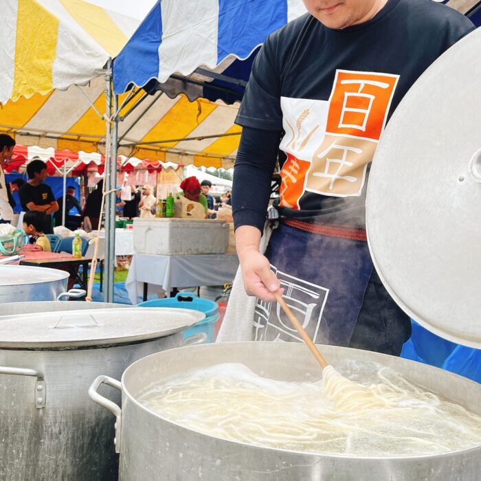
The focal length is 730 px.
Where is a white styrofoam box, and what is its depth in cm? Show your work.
Pixel: (180, 236)
Edge pixels: (133, 236), (228, 237)
Span in the image = sqrt((228 - 133)^2 + (237 - 236)^2) = 95 px
Actual span: about 58.4 cm
Depth = focal length * actual span / span in the image = 730 * 58.4 / 95 = 448.8 cm
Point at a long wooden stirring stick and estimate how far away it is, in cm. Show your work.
Pixel: (300, 330)
Edge pixels: (275, 292), (325, 367)
Span in the image = sqrt((325 - 275)^2 + (367 - 292)^2) = 90 px
Actual span: about 19.1 cm
Depth = focal length * actual span / span in the image = 730 * 19.1 / 90 = 154.9 cm
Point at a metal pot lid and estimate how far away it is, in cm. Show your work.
Pixel: (432, 199)
Edge pixels: (429, 328), (454, 45)
Span in the image = sqrt((454 - 429)^2 + (328 - 45)^2) = 284 px
Actual span: about 57.8 cm
Depth = focal length * actual span / span in the image = 730 * 57.8 / 284 = 148.6 cm
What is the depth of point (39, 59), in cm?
397.9
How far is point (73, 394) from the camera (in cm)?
145.0
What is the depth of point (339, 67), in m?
1.78
